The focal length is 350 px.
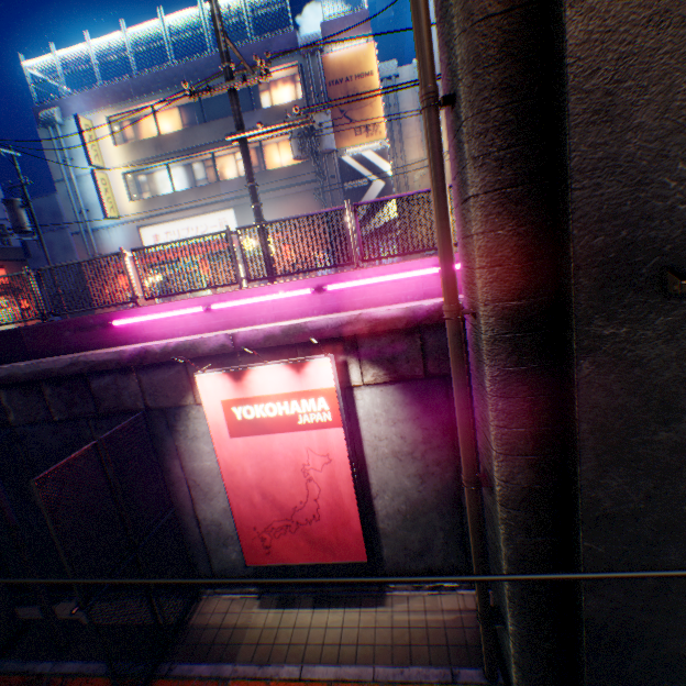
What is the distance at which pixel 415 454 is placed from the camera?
7191mm

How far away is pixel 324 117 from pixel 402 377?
44.2ft

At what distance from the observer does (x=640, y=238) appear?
3.37 m

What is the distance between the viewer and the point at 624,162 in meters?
3.24

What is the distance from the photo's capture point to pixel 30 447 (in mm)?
8447

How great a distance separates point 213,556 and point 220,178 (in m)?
18.7

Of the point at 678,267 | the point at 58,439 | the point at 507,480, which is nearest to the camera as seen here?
the point at 678,267

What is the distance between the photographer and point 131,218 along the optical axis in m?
20.8

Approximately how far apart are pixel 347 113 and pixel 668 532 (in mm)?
19806

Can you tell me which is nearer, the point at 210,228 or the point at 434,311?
the point at 434,311

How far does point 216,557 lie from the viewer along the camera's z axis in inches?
334

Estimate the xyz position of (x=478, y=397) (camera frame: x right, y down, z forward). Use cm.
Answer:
(197, 79, 510)

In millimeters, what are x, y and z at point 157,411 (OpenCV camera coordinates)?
(-4080, 1513, 7755)

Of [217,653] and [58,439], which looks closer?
[217,653]

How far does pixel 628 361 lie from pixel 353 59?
19.7m

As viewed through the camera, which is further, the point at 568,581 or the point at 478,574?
the point at 568,581

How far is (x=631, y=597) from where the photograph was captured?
428 cm

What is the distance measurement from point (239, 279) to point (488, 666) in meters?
8.33

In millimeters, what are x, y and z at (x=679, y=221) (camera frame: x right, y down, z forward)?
(3158, -1139, 3293)

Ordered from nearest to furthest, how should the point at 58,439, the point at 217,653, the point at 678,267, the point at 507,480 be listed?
the point at 678,267
the point at 507,480
the point at 217,653
the point at 58,439

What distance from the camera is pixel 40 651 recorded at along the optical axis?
7918 millimetres

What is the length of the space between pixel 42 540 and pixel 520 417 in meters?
11.8

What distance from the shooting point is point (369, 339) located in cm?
670
